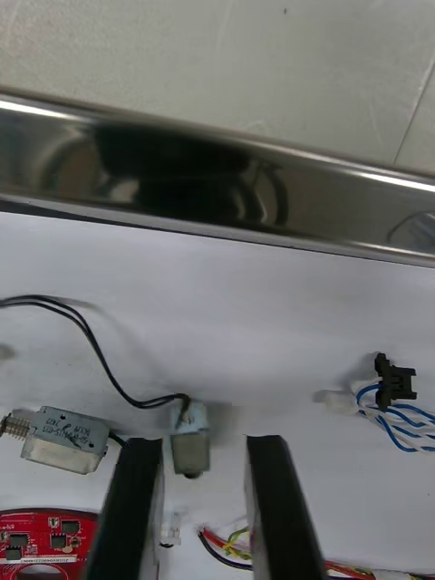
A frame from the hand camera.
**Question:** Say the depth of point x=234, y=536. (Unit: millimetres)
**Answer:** 144

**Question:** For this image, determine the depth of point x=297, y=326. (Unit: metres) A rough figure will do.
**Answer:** 0.10

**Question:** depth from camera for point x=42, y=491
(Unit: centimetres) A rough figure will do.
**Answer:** 12

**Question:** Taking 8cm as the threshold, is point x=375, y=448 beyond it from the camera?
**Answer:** yes

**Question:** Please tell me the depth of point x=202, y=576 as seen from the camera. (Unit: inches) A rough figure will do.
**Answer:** 6

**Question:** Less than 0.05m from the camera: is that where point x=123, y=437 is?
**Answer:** no

